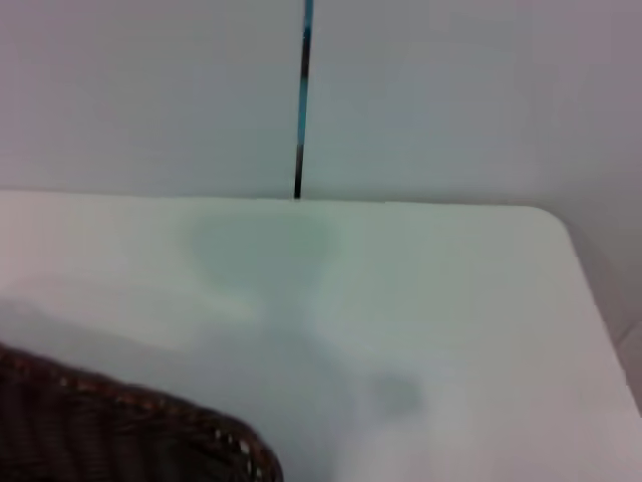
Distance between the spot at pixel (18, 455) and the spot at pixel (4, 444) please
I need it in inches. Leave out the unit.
0.4
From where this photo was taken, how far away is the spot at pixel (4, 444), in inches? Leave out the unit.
15.1
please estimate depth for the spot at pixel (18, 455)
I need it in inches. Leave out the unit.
15.1
